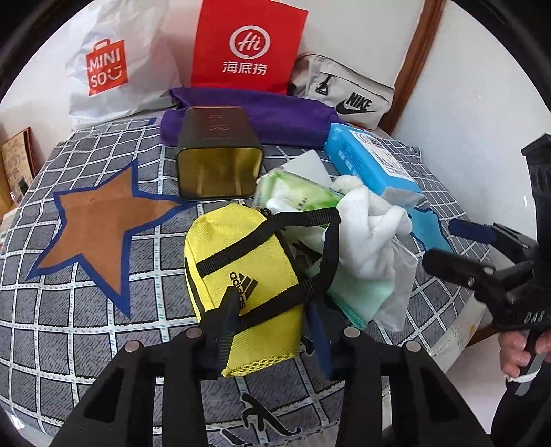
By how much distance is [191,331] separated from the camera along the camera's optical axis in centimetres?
7.5

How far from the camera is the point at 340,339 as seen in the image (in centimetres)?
7.4

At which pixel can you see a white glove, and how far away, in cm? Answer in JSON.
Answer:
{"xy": [372, 234], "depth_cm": 12.9}

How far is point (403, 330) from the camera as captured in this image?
0.16m

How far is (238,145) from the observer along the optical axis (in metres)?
0.17

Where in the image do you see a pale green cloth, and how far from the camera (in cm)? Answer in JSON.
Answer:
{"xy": [358, 292], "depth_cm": 15.0}

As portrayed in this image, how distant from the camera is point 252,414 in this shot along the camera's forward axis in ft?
0.33

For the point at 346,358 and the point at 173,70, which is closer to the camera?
the point at 346,358

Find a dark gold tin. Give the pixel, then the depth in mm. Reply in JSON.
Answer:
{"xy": [217, 162], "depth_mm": 175}

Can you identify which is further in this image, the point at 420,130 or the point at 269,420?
the point at 420,130

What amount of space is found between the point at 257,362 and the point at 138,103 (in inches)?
17.33

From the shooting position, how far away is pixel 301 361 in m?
0.13

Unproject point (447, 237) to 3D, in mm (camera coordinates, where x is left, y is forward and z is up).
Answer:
(-309, 278, 4)

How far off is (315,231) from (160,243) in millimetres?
126

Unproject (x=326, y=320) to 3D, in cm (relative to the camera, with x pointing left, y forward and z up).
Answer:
(-2.4, 8.7, -3.6)

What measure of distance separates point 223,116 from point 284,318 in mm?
214

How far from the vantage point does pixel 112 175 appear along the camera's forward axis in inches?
7.71

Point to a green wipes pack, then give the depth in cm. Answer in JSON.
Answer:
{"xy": [300, 196], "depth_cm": 14.9}

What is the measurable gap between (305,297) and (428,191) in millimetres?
455

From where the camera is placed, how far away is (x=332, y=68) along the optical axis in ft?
1.28

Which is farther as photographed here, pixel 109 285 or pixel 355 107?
pixel 355 107
